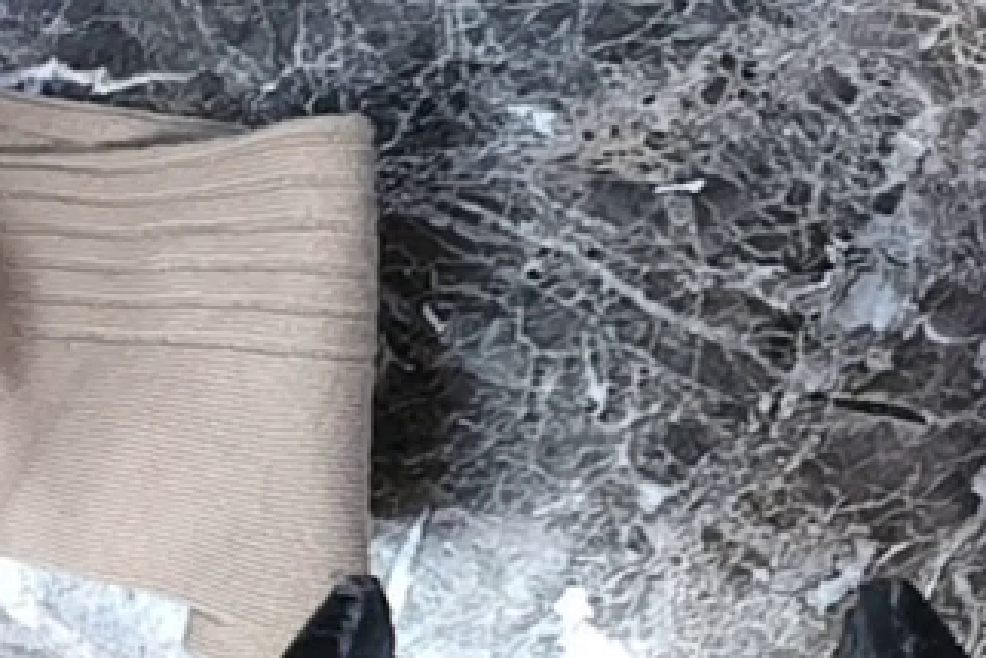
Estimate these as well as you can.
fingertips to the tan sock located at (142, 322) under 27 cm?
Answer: Yes.
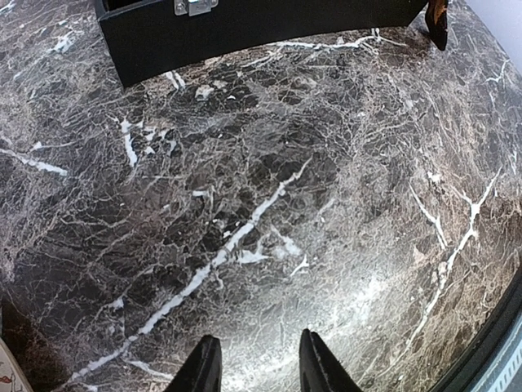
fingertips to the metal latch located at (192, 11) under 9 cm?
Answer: No.
